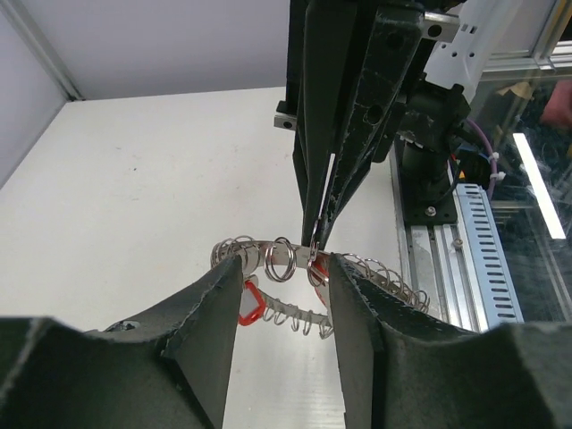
Q1. distance the point at (370, 391) and the point at (371, 175)
Give it in cm. Reply in plain English.
A1. In the real scene, the point at (370, 391) and the point at (371, 175) are separated by 49.6 centimeters, point to point.

Q2. Work out how far the point at (310, 43) is from the camera's viewpoint. Give it in cm. Reply in plain English.
A2. The point at (310, 43) sits 15.8 centimeters from the camera.

Q3. How far are the point at (21, 155) and the point at (304, 35) from each other, in cm? Reply in plain English.
A3. The real-world distance between the point at (21, 155) and the point at (304, 35) is approximately 76.4 centimeters.

Q4. what is distance of the point at (371, 175) to the camera
Give it in cm. Reply in plain English.
A4. The depth of the point at (371, 175) is 54.2 centimeters.

